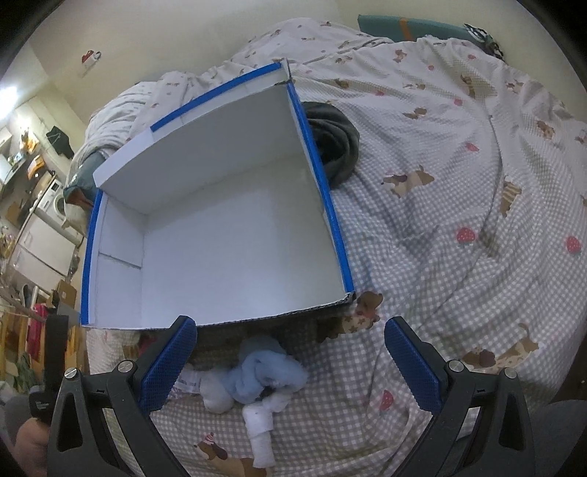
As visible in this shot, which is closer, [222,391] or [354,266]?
[222,391]

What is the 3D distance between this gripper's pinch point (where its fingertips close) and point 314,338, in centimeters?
10.0

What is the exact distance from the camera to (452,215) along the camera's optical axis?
0.220 m

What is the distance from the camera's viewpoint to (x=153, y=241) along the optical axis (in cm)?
34.6

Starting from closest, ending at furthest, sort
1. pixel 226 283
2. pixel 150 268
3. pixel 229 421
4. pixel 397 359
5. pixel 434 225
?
pixel 397 359 → pixel 229 421 → pixel 434 225 → pixel 226 283 → pixel 150 268

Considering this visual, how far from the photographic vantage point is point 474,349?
0.441 ft

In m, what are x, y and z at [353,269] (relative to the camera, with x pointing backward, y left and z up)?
(-0.244, -0.069, -0.016)

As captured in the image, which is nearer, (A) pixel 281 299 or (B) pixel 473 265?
(B) pixel 473 265

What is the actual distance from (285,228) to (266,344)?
14.5cm

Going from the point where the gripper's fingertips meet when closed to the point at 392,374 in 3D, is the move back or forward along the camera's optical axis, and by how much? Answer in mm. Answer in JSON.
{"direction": "forward", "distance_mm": 23}

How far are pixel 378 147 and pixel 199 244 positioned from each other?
0.314 m

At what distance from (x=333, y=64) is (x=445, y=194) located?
0.646m

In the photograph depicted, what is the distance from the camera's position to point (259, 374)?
0.158m

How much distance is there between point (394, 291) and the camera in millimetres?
210

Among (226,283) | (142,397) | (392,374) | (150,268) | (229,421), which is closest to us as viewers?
(142,397)

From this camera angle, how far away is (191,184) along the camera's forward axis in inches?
12.81

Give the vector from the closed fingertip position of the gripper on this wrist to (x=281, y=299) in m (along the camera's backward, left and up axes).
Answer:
(-0.122, 0.012, -0.015)

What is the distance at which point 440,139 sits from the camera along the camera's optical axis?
278 millimetres

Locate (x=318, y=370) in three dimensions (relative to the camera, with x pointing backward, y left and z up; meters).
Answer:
(-0.186, -0.025, -0.106)

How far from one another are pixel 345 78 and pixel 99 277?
2.362 ft

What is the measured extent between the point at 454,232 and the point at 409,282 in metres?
0.075

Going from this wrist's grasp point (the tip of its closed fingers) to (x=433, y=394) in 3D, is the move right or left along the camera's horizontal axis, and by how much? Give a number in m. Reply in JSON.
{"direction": "right", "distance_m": 0.047}

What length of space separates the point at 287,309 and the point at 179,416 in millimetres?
189

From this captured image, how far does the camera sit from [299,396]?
0.565 ft

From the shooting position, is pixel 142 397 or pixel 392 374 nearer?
pixel 142 397

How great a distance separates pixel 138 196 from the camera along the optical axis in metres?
0.314

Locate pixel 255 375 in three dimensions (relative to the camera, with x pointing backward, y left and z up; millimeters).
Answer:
(-160, 29, -97)
